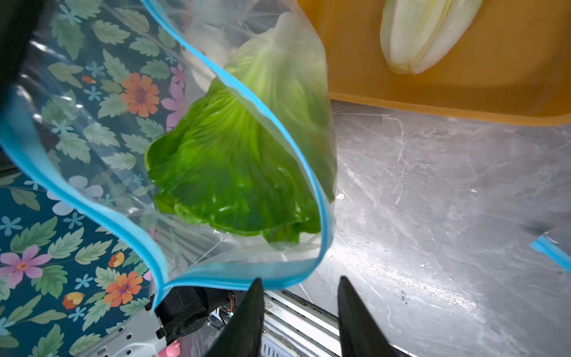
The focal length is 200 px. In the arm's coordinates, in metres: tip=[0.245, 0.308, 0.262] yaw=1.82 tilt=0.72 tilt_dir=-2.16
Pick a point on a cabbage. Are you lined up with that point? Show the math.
Cabbage: at (423, 26)
Going straight down, the gripper lands at: (378, 216)
Gap right in the picture: about 0.060 m
Gap up in the picture: about 0.207 m
Picture right, in the arm's axes = (cos(yaw), sin(yaw)) = (cos(1.82), sin(1.82)) = (-0.247, 0.969)
Picture up, in the arm's axes = (-sin(yaw), cos(yaw)) = (-0.969, -0.247)
Move = gap right * picture right + gap up * picture up = 0.060 * (-0.247, 0.969) + 0.207 * (-0.969, -0.247) = (-0.215, 0.007) m
New position = tip + move = (0.245, 0.308) + (-0.215, 0.007) = (0.030, 0.315) m
Distance to move = sqrt((-0.215)^2 + 0.007^2) = 0.215 m
Lined up (within 0.02 m)? 0.215 >= 0.02, so no
